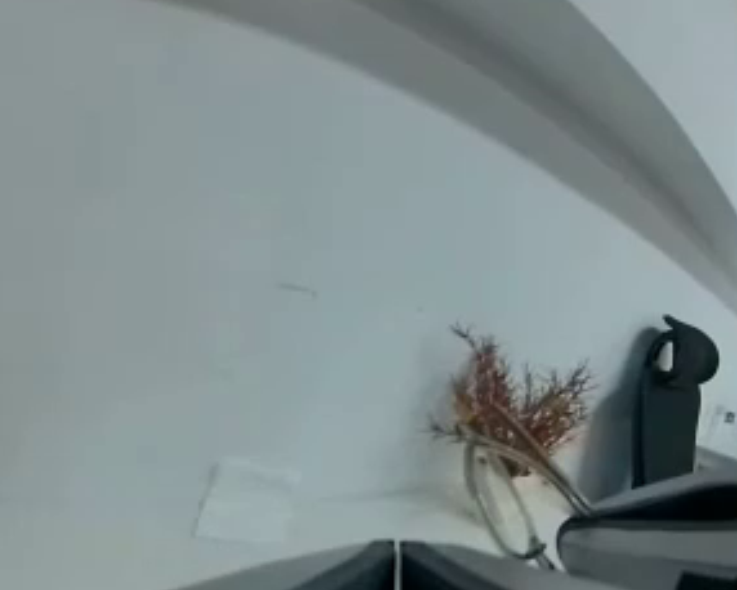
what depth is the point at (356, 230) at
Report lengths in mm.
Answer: 486
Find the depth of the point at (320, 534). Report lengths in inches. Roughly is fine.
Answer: 16
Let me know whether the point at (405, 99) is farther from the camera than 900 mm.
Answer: nope
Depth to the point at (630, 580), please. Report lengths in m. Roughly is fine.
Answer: 0.10
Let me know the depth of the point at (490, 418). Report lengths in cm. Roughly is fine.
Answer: 50
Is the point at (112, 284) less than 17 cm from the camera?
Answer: nope
